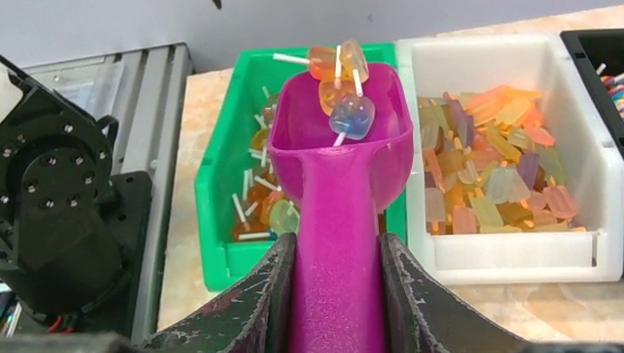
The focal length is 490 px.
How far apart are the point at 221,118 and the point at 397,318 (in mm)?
256

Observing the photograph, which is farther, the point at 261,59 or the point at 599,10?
the point at 599,10

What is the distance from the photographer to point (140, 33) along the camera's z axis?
553 mm

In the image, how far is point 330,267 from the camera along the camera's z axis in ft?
0.393

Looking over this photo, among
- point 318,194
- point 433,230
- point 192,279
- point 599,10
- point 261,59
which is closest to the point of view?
point 318,194

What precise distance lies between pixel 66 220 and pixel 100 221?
41 mm

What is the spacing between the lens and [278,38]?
1.861ft

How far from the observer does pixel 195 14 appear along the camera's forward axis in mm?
542

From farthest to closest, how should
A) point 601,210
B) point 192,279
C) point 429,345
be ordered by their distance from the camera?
1. point 192,279
2. point 601,210
3. point 429,345

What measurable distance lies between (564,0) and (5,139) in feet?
1.910

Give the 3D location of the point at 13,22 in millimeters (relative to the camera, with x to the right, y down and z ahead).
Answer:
(-307, -159, 533)

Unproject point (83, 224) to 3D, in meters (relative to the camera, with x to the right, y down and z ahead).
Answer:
(-0.123, 0.026, 0.277)

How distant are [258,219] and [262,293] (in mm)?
224

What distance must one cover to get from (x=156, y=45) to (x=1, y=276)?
0.343 meters

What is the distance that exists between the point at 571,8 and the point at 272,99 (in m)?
0.413

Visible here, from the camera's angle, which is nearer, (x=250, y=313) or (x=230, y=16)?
(x=250, y=313)

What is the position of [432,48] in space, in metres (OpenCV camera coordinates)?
(0.092, -0.097, 0.365)

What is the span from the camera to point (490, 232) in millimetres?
297

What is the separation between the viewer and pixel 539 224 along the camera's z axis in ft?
0.982

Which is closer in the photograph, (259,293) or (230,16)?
(259,293)

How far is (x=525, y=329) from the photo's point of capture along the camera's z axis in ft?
0.906

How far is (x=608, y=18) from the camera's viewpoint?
19.28 inches

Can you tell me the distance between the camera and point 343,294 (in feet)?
0.369
